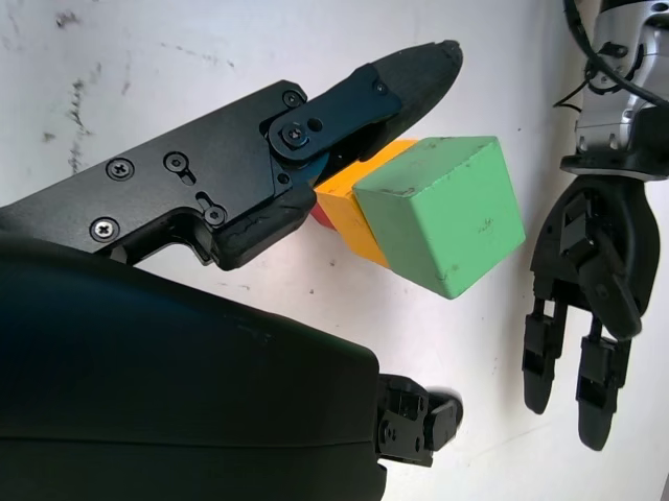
Of pixel (622, 199) and pixel (510, 325), the more remote from the camera is pixel (510, 325).
The range from the camera to pixel (586, 84) is 306 mm.
Seen from the camera, pixel (131, 96) lies at a depth of 228 mm.
